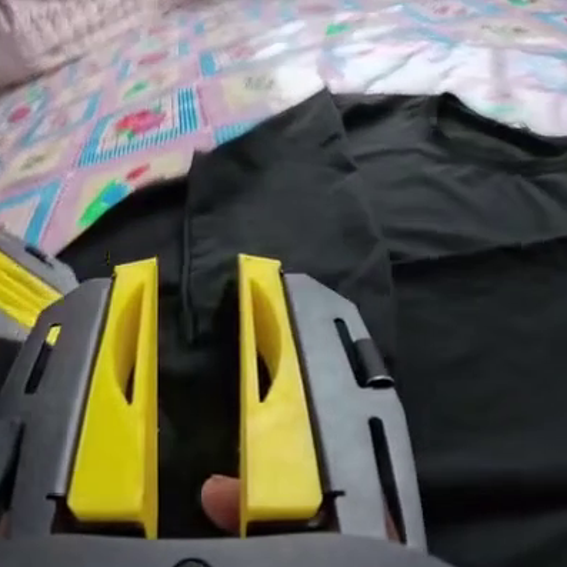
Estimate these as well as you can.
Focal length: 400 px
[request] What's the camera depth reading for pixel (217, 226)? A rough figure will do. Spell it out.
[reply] Forty-three centimetres
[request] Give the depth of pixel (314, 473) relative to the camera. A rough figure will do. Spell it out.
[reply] Seven centimetres
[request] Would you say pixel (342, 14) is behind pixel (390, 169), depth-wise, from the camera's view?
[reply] Yes
